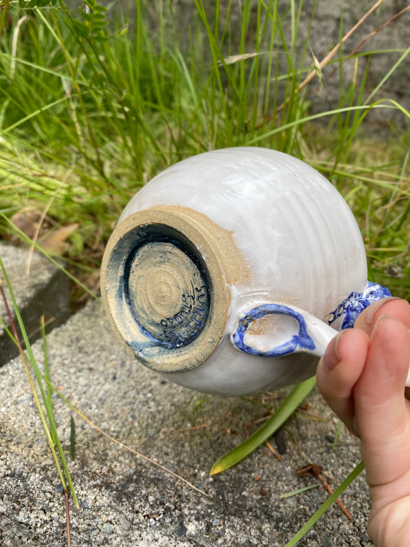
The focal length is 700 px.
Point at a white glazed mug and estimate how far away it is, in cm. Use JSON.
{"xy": [234, 272], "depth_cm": 23.8}
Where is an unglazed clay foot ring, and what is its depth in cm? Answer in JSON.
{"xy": [166, 286], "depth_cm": 25.5}
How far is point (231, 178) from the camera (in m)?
0.247
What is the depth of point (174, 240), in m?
0.253
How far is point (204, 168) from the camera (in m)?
0.254
